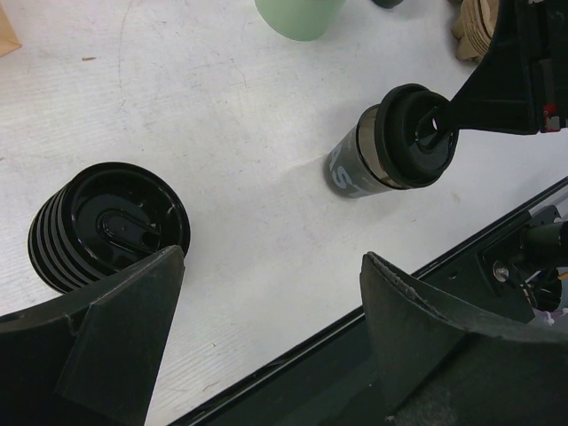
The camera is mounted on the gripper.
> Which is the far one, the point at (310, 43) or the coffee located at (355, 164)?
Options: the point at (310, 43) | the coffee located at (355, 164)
the point at (310, 43)
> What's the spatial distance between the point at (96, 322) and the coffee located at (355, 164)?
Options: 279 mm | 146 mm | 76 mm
279 mm
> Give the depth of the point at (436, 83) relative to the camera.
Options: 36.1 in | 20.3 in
20.3 in
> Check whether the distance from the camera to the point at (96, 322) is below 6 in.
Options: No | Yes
Yes
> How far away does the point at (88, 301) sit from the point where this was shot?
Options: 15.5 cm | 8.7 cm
8.7 cm
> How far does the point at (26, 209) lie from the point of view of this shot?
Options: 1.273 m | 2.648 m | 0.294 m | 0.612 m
0.294 m
